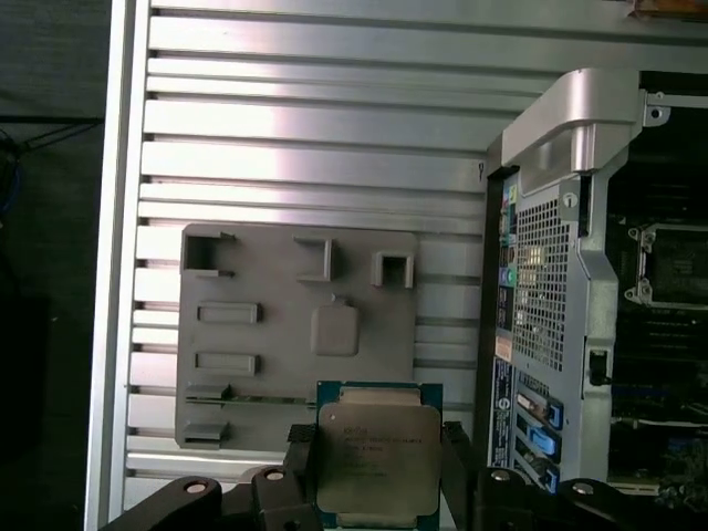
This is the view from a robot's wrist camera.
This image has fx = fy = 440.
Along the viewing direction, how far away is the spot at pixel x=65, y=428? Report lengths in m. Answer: 1.250 metres.
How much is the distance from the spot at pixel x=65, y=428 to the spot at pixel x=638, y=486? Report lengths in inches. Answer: 55.4 inches.
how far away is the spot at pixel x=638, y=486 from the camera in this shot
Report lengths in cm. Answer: 38.2 centimetres.
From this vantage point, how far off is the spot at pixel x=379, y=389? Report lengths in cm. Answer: 16.0 centimetres.
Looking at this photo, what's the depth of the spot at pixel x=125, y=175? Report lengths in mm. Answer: 418 millimetres.
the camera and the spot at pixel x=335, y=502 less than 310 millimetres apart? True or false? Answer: True.
